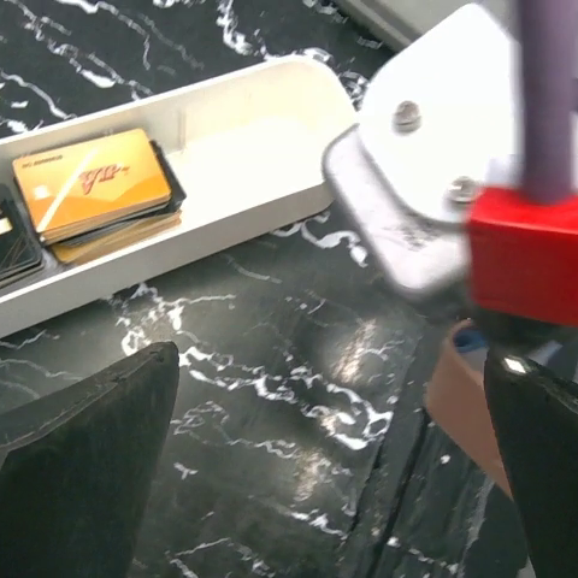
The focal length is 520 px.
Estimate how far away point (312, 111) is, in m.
0.420
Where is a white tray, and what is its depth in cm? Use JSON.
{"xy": [245, 127], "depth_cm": 43.8}
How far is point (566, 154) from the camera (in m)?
0.067
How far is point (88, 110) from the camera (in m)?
0.422
